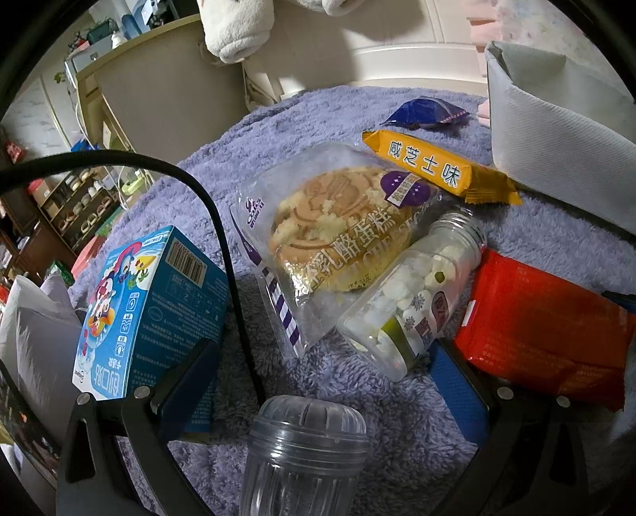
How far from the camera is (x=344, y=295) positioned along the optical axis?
0.101m

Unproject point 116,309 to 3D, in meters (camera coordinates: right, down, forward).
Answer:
(-0.099, 0.018, 0.086)

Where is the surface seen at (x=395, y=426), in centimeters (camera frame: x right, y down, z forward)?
(2.9, 6.1, 7.9)

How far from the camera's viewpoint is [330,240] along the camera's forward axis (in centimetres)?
10.7

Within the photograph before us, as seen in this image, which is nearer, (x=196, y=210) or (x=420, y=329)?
(x=420, y=329)

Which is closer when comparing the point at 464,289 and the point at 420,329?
the point at 420,329

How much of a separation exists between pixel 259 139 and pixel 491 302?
344 mm

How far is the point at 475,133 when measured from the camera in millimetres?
181

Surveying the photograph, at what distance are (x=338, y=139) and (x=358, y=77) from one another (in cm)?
28.1

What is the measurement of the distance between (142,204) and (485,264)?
0.477 meters

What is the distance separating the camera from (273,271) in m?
0.117

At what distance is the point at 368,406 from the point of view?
0.289 ft

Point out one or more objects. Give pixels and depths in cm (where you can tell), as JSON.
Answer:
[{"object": "blue carton", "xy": [147, 314], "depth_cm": 8.1}, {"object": "clear plastic cap", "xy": [306, 448]}, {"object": "yellow biscuit packet", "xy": [433, 166], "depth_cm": 11.0}, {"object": "small dark blue wrapper", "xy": [429, 112], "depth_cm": 18.5}, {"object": "clear candy bottle", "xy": [413, 293]}, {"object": "red packet", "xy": [544, 321]}]

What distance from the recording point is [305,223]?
12.1 cm

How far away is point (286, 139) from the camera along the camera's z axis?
11.00 inches

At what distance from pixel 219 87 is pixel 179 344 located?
634 mm

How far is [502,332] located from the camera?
0.075 metres

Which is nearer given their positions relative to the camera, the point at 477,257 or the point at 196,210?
the point at 477,257
